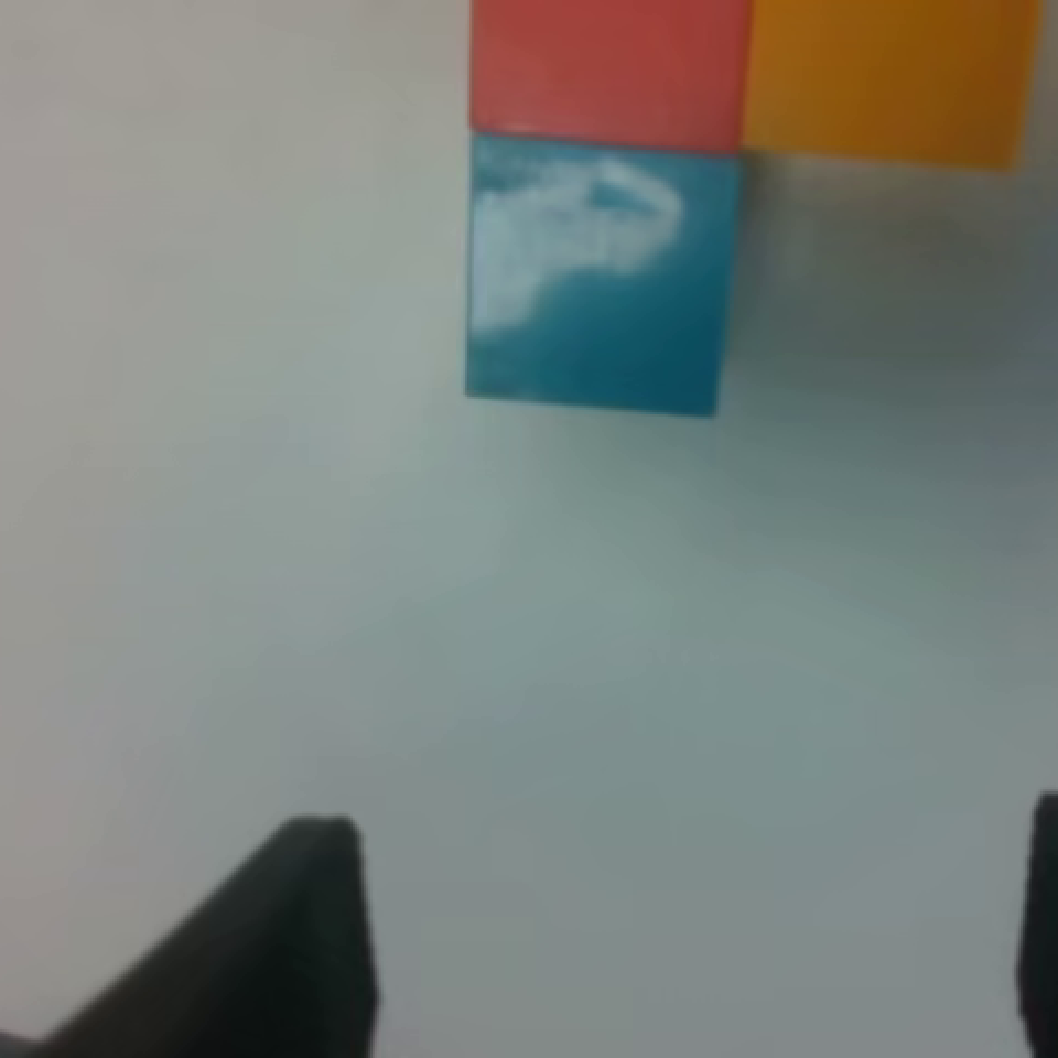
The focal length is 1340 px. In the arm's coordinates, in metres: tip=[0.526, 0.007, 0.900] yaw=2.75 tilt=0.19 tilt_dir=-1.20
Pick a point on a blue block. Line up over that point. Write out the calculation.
Blue block: pixel (600, 243)
Spot straight below the gripper: (721, 494)
Gap right in the picture ≈ -0.018 m
Gap up in the picture ≈ 0.049 m
Picture right, in the arm's axes = (cos(yaw), sin(yaw)) = (cos(2.75), sin(2.75)) = (-0.924, 0.382)
Picture up, in the arm's axes = (-sin(yaw), cos(yaw)) = (-0.382, -0.924)
Move = gap right * picture right + gap up * picture up = -0.018 * (-0.924, 0.382) + 0.049 * (-0.382, -0.924) = (-0.002, -0.052) m
Goal = tip + move = (0.526, 0.007) + (-0.002, -0.052) = (0.524, -0.045) m
Length of the move = sqrt((-0.002)^2 + (-0.052)^2) = 0.052 m
Lined up before the move (within 0.02 m)? 0.052 >= 0.02, so no
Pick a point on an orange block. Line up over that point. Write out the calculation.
Orange block: pixel (865, 78)
Spot straight below the gripper: (721, 494)
Gap right in the picture ≈ 0.020 m
Gap up in the picture ≈ 0.073 m
Picture right, in the arm's axes = (cos(yaw), sin(yaw)) = (cos(2.75), sin(2.75)) = (-0.924, 0.382)
Picture up, in the arm's axes = (-sin(yaw), cos(yaw)) = (-0.382, -0.924)
Move = gap right * picture right + gap up * picture up = 0.020 * (-0.924, 0.382) + 0.073 * (-0.382, -0.924) = (-0.046, -0.060) m
Goal = tip + move = (0.526, 0.007) + (-0.046, -0.060) = (0.480, -0.053) m
Length of the move = sqrt((-0.046)^2 + (-0.060)^2) = 0.076 m
Lined up before the move (within 0.02 m)? 0.076 >= 0.02, so no
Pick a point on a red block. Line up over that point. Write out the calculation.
Red block: pixel (585, 71)
Spot straight below the gripper: (721, 494)
Gap right in the picture ≈ -0.020 m
Gap up in the picture ≈ 0.073 m
Picture right, in the arm's axes = (cos(yaw), sin(yaw)) = (cos(2.75), sin(2.75)) = (-0.924, 0.382)
Picture up, in the arm's axes = (-sin(yaw), cos(yaw)) = (-0.382, -0.924)
Move = gap right * picture right + gap up * picture up = -0.020 * (-0.924, 0.382) + 0.073 * (-0.382, -0.924) = (-0.009, -0.075) m
Goal = tip + move = (0.526, 0.007) + (-0.009, -0.075) = (0.517, -0.068) m
Length of the move = sqrt((-0.009)^2 + (-0.075)^2) = 0.076 m
Lined up before the move (within 0.02 m)? 0.076 >= 0.02, so no
